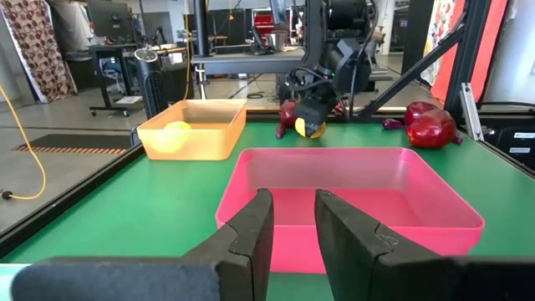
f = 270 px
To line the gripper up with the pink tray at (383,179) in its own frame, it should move 16.5cm to the right and 12.6cm down.
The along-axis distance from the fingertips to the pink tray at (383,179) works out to 28.6cm.
